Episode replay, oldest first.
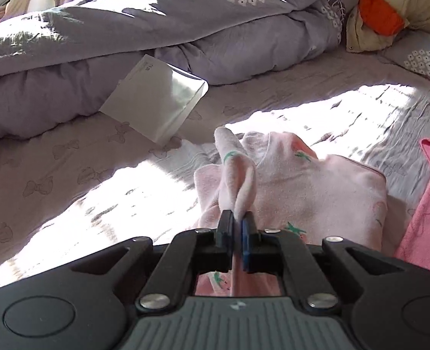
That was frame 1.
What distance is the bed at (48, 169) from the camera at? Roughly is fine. About 36 cm from the camera.
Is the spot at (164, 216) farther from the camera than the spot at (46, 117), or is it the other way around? That's the spot at (46, 117).
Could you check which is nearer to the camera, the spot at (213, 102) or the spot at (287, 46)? The closer one is the spot at (213, 102).
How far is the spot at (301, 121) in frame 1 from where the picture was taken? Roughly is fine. Roughly 47 cm.
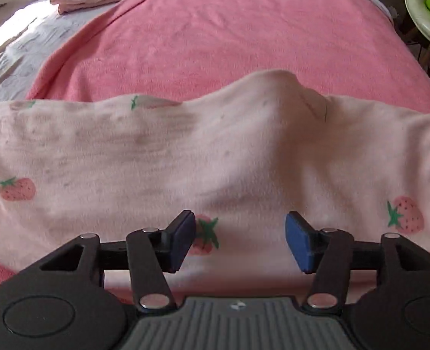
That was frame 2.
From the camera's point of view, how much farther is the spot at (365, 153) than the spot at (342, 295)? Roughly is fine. by 11 cm
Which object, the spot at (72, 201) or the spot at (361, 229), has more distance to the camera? Looks like the spot at (72, 201).
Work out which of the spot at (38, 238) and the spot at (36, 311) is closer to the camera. Should be the spot at (36, 311).
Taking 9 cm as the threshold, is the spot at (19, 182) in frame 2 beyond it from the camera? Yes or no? yes
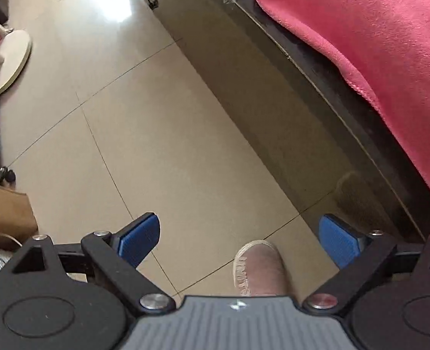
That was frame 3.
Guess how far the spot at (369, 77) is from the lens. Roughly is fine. I'd say 20 cm.
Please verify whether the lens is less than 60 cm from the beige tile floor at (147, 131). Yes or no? no
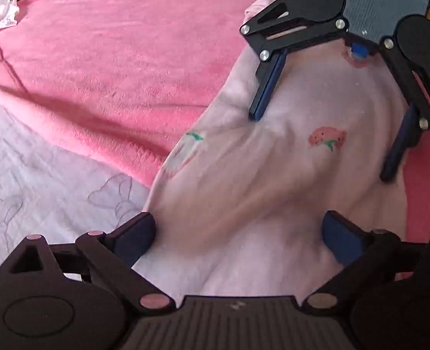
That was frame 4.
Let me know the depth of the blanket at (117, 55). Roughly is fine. The camera is 25 cm from the blanket at (117, 55).
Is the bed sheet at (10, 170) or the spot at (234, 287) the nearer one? The spot at (234, 287) is closest.
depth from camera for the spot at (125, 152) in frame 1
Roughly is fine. I'd estimate 39 cm.
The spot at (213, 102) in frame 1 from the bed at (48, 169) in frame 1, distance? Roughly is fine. 31 cm
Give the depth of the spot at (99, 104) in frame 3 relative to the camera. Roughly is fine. About 77 cm.
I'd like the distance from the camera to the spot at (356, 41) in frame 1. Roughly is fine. It's 78 cm away.
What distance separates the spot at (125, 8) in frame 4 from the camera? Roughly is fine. I'd estimate 35 cm.
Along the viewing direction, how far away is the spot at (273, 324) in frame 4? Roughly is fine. Maybe 5 cm.
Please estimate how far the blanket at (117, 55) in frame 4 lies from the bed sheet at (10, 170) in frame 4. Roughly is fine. The distance is about 15 cm.
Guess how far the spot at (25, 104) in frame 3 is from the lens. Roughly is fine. Its depth is about 82 cm.
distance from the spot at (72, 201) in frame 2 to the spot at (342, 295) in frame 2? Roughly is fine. They're about 17 cm apart.
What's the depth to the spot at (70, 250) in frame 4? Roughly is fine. Roughly 9 cm from the viewpoint.
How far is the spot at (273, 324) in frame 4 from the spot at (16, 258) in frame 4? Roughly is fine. Straight line: 8 cm.
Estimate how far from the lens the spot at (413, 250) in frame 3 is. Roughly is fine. About 8 cm.
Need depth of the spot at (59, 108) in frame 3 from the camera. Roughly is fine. I'd say 79 cm.
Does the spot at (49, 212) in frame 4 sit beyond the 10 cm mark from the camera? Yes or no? yes
